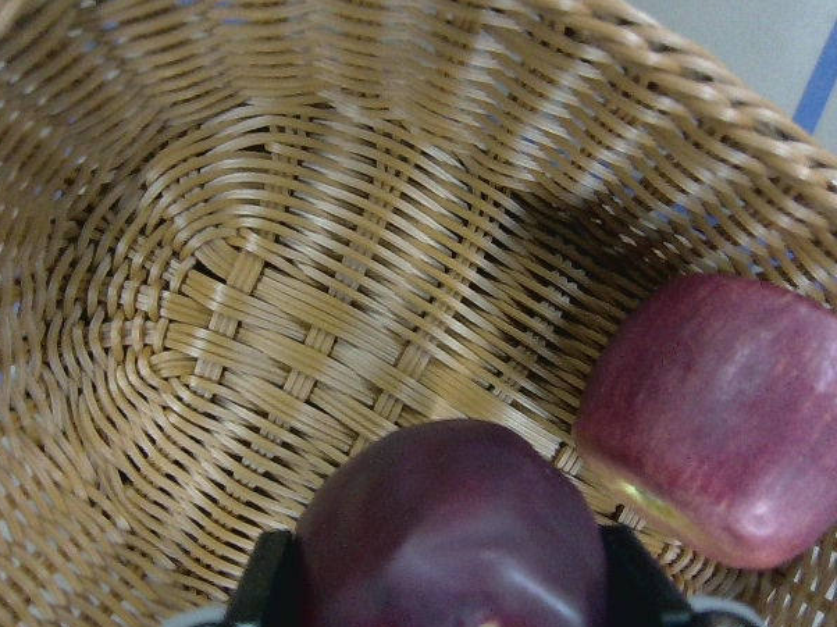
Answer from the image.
Compared with the spot now at the image centre, does the dark purple apple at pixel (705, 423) slip out of the picture earlier or later when the camera turns right? Answer: Later
If the dark purple apple were dragged vertically to the bottom of the photo, would the bottom-left quarter contain it? Answer: No
